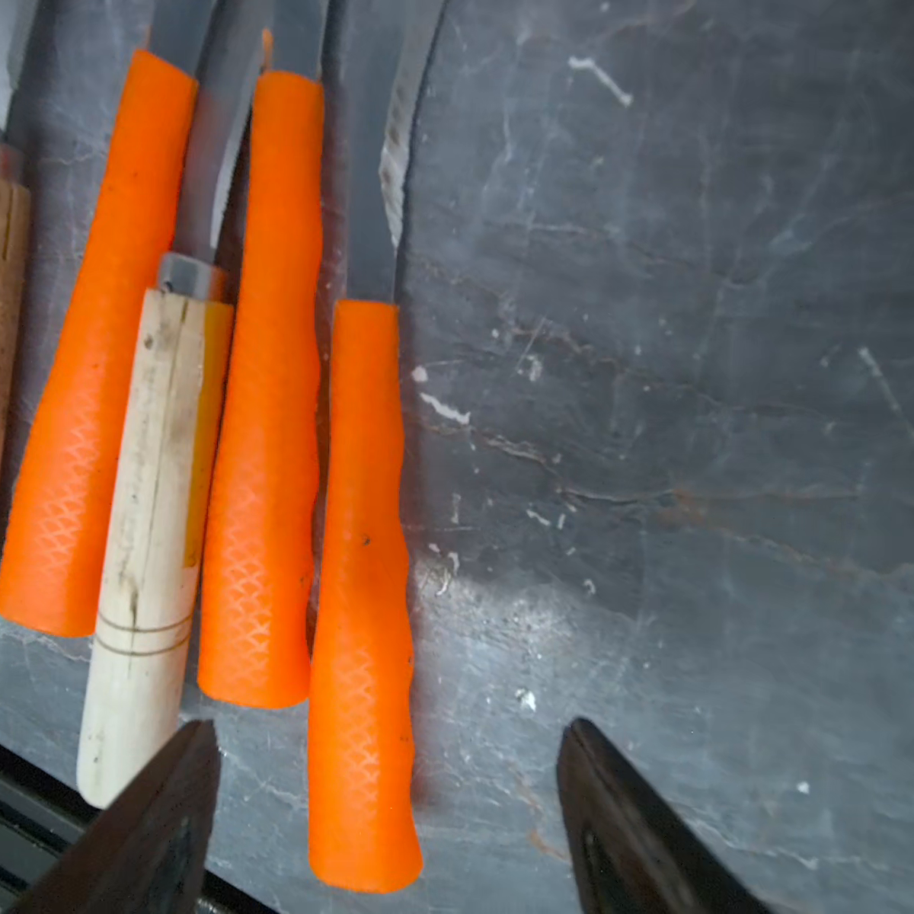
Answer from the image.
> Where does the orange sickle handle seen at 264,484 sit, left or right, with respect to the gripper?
Left
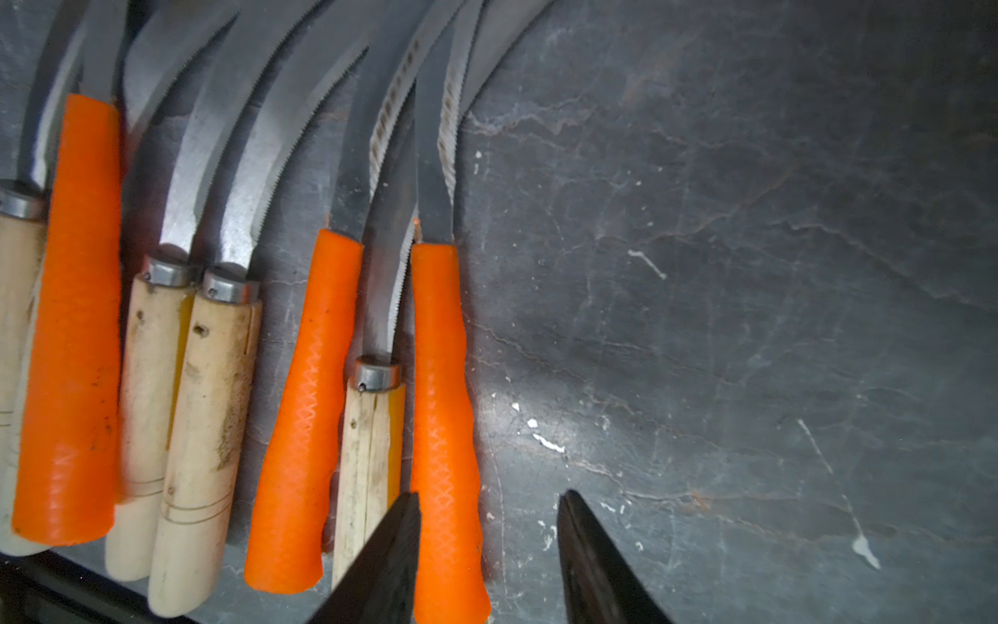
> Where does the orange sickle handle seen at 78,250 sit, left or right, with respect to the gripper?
Left
